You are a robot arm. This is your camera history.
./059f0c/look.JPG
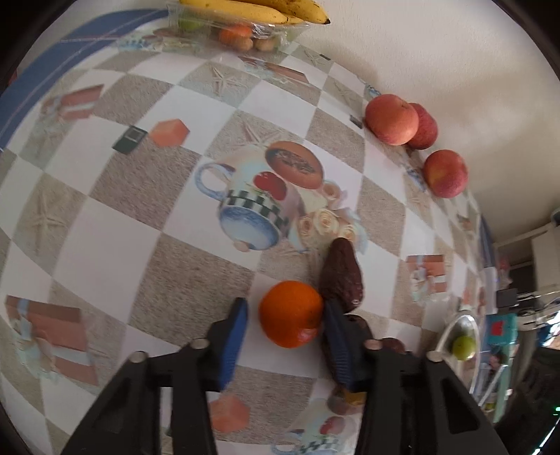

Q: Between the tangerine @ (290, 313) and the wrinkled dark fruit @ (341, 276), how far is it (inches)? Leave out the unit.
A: 1.6
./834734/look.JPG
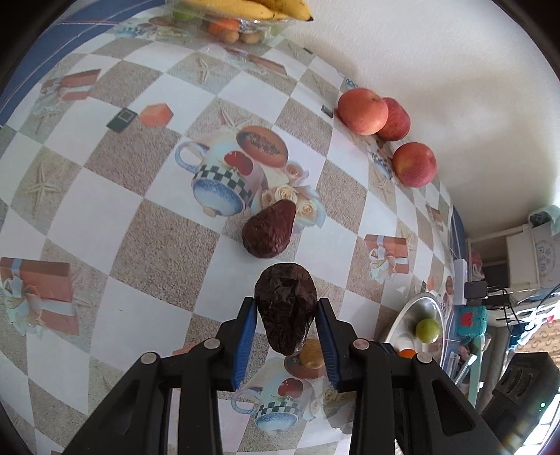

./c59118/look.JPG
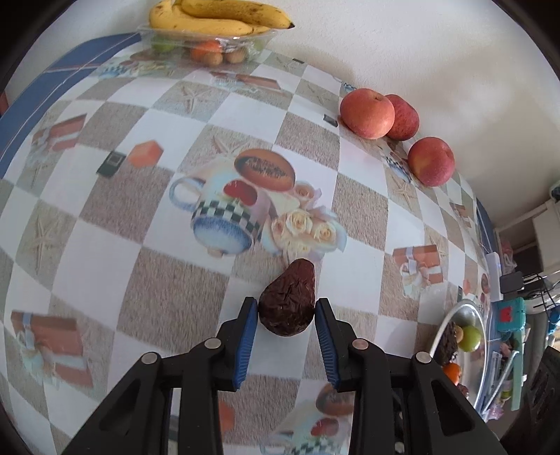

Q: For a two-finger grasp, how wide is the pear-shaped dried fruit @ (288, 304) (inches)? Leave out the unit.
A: 1.3
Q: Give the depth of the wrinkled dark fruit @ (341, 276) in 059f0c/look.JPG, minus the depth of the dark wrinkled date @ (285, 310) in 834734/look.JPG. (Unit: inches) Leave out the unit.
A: 0.9
